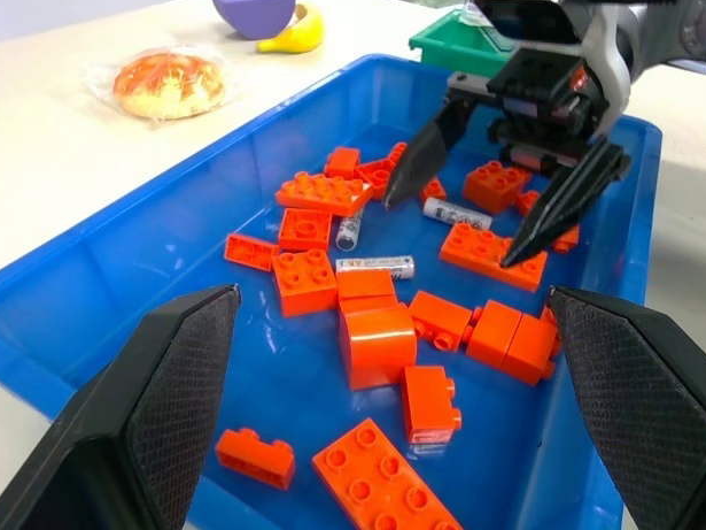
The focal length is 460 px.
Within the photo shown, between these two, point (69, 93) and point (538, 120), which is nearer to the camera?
point (538, 120)

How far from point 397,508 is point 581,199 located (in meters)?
0.151

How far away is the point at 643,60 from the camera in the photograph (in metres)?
0.241

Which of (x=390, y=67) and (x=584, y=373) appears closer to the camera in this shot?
(x=584, y=373)

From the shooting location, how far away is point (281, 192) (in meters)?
0.309

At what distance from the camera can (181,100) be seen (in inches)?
15.56

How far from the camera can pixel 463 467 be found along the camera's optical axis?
0.190 metres

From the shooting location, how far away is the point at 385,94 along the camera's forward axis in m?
0.391

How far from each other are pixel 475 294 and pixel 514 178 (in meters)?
0.102

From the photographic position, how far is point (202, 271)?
0.267m

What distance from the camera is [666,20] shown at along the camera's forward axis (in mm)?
236

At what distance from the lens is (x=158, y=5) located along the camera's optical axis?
0.660 metres

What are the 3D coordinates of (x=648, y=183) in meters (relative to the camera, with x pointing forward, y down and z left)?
(0.248, -0.045, -0.164)

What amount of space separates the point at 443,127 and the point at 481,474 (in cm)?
17.9

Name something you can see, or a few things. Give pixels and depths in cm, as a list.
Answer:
- orange bricks [378,340]: 20.1 cm

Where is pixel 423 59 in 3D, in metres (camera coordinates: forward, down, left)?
(0.379, -0.173, -0.059)

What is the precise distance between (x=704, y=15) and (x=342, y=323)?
244mm

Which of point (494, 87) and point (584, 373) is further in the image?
point (494, 87)
